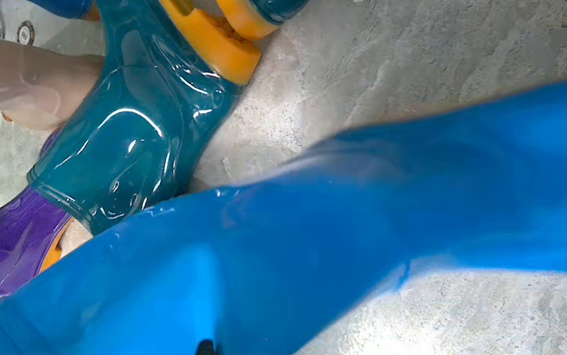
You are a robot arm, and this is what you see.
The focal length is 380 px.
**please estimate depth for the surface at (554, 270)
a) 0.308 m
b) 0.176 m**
a

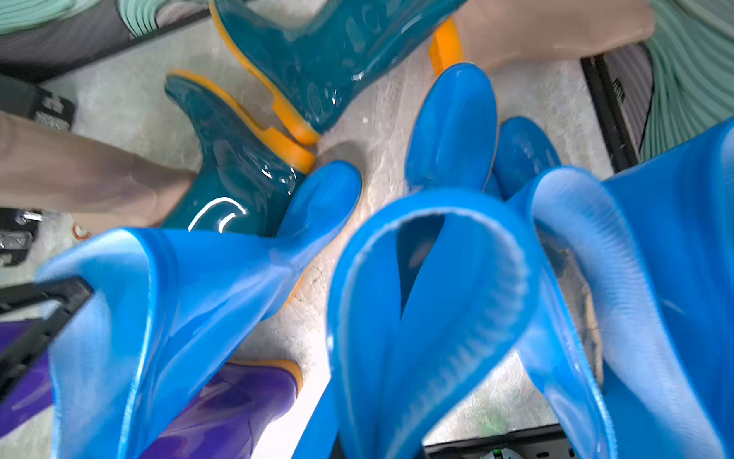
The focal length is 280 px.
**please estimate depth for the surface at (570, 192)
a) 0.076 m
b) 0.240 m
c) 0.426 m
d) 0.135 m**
d

